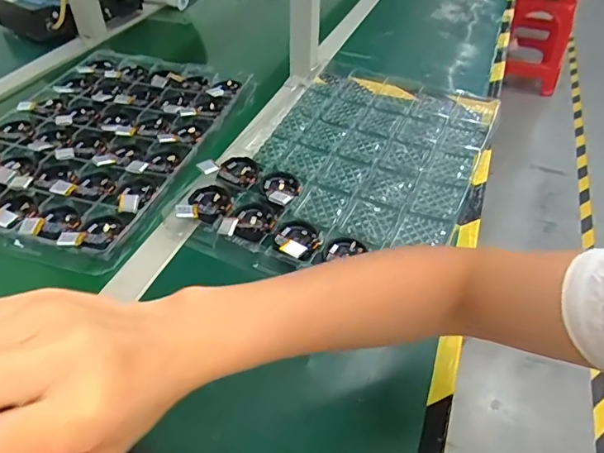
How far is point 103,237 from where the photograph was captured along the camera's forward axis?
506 mm

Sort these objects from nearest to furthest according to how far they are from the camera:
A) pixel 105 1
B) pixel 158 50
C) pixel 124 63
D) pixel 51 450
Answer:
1. pixel 51 450
2. pixel 124 63
3. pixel 105 1
4. pixel 158 50

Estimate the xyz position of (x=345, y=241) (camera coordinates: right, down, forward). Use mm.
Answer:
(48, 17, 506)

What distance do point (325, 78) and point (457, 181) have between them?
32.2 cm

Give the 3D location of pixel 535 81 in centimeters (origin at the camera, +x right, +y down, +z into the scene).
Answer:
(113.5, -70.7, 227.3)

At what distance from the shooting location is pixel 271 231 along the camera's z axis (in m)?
0.510

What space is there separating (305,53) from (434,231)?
15.94 inches

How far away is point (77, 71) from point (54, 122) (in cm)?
15.0

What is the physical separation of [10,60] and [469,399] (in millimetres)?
1285

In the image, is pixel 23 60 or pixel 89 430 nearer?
pixel 89 430

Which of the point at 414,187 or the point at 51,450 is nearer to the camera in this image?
the point at 51,450

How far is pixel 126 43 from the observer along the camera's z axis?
39.78 inches

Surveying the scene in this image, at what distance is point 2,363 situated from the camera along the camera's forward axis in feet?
0.507

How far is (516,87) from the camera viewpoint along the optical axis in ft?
7.205

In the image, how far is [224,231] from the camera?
0.500 meters

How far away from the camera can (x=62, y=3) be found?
33.09 inches

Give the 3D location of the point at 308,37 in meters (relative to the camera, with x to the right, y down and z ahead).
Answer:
(0.011, -0.301, 0.744)

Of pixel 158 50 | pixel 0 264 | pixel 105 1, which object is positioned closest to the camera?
pixel 0 264

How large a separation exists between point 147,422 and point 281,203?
34.5 centimetres

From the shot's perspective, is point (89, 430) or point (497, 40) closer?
point (89, 430)

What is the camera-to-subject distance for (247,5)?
1.241 meters

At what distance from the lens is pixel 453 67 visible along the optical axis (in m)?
0.876

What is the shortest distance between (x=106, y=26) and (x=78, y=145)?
402mm
